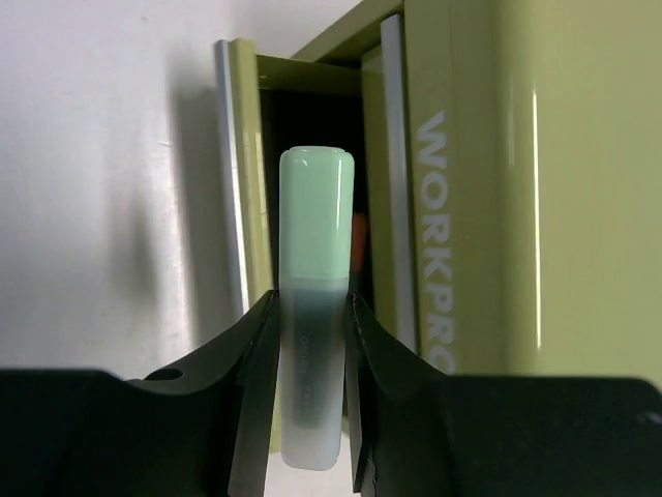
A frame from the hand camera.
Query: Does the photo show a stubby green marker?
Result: Yes
